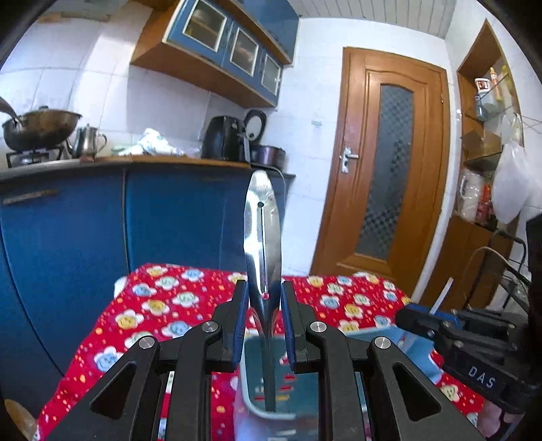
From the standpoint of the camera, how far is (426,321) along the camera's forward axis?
0.108 meters

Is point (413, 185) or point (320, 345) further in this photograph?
point (413, 185)

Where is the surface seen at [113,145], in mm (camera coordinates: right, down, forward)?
(-736, -419, 746)

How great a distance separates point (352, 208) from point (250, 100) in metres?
1.076

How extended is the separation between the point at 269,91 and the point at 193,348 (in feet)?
5.272

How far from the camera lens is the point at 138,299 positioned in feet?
0.864

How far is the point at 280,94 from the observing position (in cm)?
141.1

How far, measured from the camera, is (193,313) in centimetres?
27.4

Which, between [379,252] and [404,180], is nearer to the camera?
[404,180]

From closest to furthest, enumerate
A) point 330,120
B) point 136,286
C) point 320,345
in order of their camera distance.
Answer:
point 320,345 < point 136,286 < point 330,120

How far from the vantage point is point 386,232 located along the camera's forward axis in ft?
4.269

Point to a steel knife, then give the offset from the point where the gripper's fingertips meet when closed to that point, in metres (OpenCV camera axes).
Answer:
[262,231], offset (-0.002, -0.036, -0.004)

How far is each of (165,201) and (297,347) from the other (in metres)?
0.644

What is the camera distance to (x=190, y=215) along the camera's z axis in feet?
2.398

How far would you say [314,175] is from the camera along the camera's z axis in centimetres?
145.6

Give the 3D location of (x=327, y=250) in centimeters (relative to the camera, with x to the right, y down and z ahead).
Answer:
(45.2, 13.5, 149.5)

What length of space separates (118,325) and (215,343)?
22.9 cm

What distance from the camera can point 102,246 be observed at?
0.435 m
